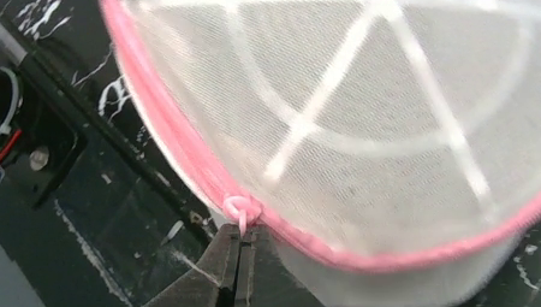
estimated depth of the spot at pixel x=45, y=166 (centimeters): 39.9
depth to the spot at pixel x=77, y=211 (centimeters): 37.9
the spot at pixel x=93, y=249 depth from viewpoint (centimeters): 36.1
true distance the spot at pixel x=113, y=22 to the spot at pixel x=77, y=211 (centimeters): 25.5
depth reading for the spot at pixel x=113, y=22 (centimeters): 15.6
